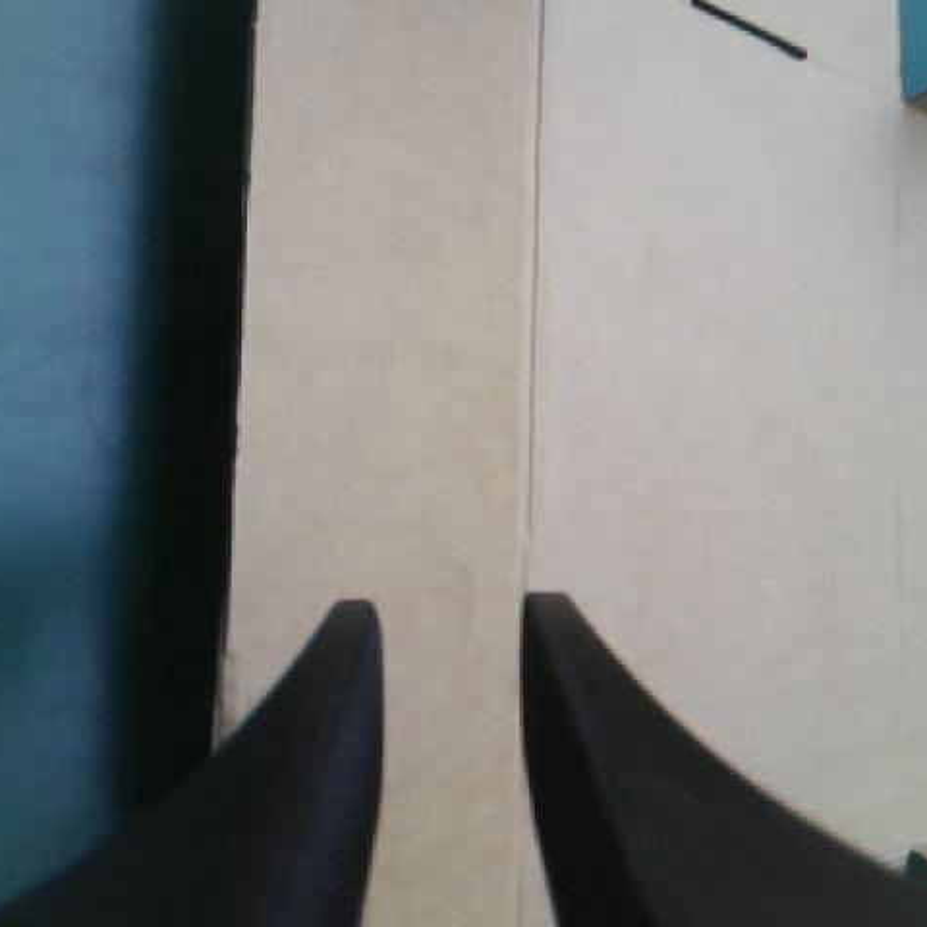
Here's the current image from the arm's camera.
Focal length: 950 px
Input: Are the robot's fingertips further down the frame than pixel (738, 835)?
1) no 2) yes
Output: 1)
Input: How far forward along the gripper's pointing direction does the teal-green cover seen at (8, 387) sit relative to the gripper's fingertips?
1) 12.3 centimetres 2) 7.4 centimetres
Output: 2)
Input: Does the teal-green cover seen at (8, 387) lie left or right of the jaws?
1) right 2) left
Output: 2)
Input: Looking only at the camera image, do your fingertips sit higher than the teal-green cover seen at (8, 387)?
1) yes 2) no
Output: 2)
